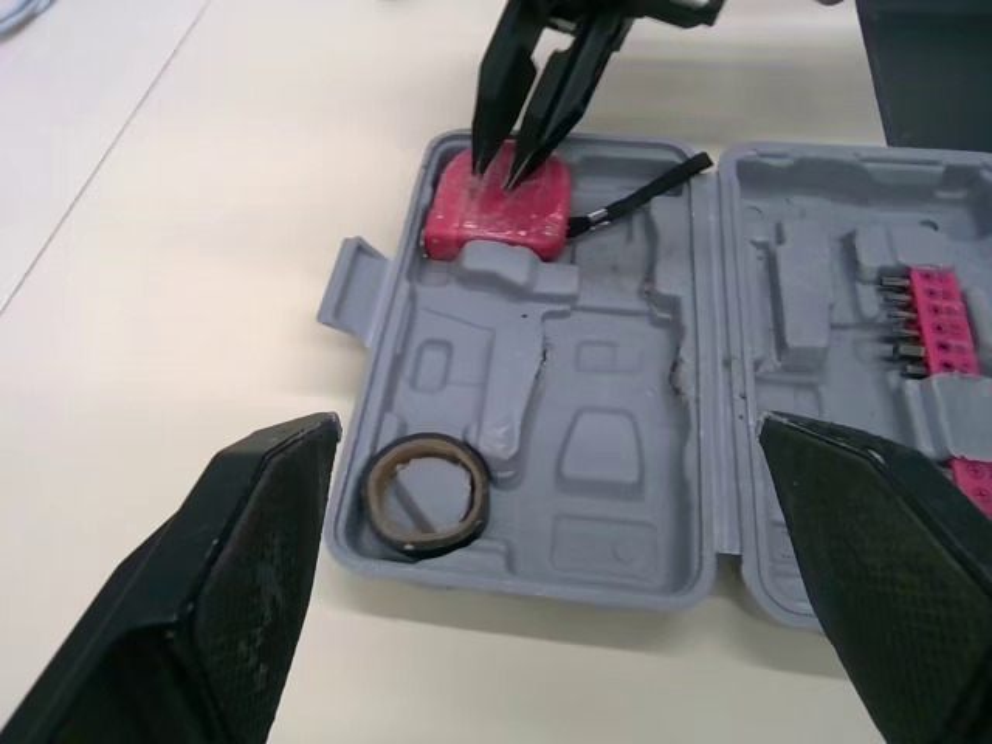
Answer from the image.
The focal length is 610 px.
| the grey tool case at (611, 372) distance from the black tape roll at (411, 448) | 8.1 centimetres |
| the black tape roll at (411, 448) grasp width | 4.1 centimetres |
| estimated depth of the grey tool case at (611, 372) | 23.3 centimetres |
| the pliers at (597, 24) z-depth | 22.5 centimetres |
